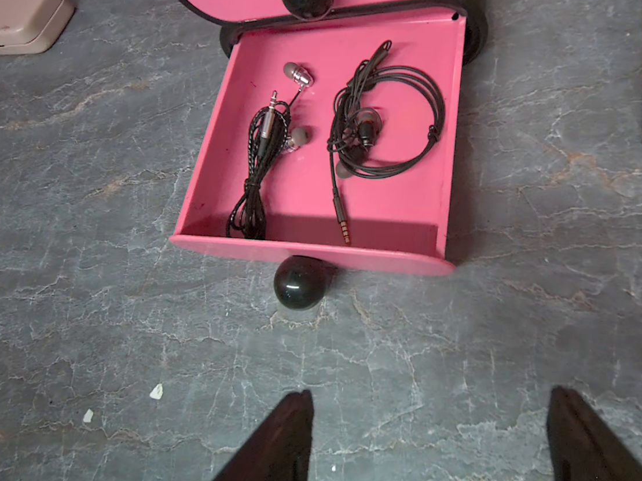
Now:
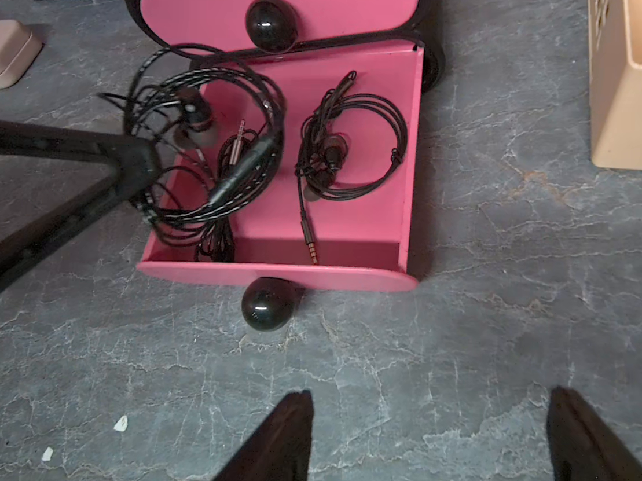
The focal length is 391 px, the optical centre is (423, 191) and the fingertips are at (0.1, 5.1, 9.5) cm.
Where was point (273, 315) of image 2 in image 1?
[305, 294]
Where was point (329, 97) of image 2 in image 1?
[363, 69]
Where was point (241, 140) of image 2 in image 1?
[272, 112]
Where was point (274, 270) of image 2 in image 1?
[305, 249]
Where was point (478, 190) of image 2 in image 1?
[519, 172]
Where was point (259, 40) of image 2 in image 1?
[292, 6]
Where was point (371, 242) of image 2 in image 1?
[406, 223]
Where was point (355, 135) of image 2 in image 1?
[390, 109]
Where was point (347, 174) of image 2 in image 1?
[382, 151]
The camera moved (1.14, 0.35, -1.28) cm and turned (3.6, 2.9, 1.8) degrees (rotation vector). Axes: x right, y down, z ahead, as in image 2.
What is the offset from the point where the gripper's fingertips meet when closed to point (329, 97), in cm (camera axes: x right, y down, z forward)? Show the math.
In image 1: (363, 69)
Lens distortion: small
Without the rotation = (363, 69) rotated by (-3.6, -2.9, -1.8) degrees = (340, 97)
Disparity in x = 340 - 329 = 11 px
Pixels from centre = 340 - 423 = -83 px
Depth = (focal length * move right - pixels from centre * move ahead) / disparity = (391 * 1.14 - (-83) * (-1.28)) / 11 = (445.74 - 106.24) / 11 = 339.5 / 11 = 30.9 cm
Right of the camera ~ -7.4 cm
Down from the camera ~ -6.9 cm
From the fingertips = (right, down, depth) - fingertips = (-7.4, -6.9, 30.9) - (0.1, 5.1, 9.5) = (-7.5, -12.0, 21.4) cm
Between the fingers? no
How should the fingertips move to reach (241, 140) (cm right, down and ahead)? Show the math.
In image 1: (272, 112)
Lens distortion: small
Without the rotation = (272, 112) rotated by (-3.6, -2.9, -1.8) degrees = (248, 141)
Disparity in x = 248 - 241 = 7 px, too small to triangulate
Depth by eye ~ 28.2 cm
Right of the camera ~ -13.1 cm
Down from the camera ~ -3.5 cm
From the fingertips = (right, down, depth) - fingertips = (-13.1, -3.5, 28.2) - (0.1, 5.1, 9.5) = (-13.2, -8.6, 18.7) cm
Between the fingers? no
